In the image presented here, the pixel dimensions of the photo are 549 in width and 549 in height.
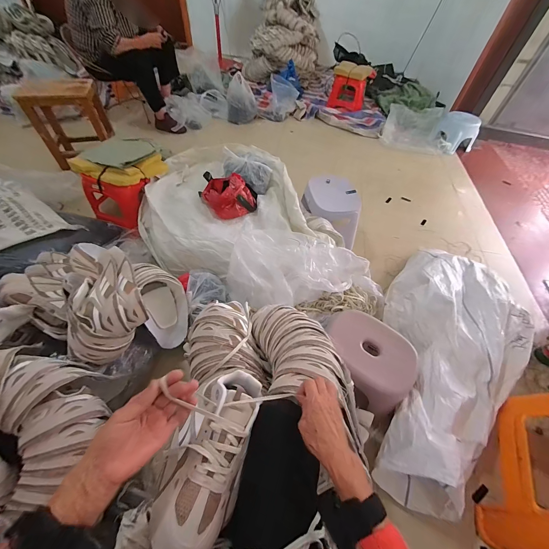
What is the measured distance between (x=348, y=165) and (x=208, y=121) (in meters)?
1.19

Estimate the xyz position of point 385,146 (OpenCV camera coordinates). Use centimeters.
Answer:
(86.0, -99.0, 193.6)

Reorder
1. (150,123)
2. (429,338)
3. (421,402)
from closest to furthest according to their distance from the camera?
(421,402), (429,338), (150,123)

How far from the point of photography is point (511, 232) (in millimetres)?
1422

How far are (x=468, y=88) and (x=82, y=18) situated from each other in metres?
2.78

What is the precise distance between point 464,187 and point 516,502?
5.360 ft

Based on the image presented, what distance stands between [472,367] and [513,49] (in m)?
2.33

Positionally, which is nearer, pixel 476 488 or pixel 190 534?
pixel 190 534

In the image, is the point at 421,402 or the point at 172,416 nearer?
the point at 172,416

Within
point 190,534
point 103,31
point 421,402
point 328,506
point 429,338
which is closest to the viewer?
point 190,534

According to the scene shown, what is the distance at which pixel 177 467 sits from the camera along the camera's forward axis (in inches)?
14.52

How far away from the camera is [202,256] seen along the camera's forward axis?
3.304ft

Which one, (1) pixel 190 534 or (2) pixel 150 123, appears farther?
(2) pixel 150 123

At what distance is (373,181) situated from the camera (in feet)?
6.16

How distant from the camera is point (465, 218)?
1458 millimetres

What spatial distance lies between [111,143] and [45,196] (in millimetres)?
481

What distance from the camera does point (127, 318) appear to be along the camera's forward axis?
654mm

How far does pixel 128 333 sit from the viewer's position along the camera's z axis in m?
0.71

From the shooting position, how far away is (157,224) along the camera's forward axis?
1.03m

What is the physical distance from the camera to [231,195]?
40.67 inches

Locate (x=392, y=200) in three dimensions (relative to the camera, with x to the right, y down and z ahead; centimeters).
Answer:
(71.9, -45.0, 152.4)

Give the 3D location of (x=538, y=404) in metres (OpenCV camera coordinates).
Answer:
(0.700, 0.345, 0.664)

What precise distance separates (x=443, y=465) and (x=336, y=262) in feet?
1.96
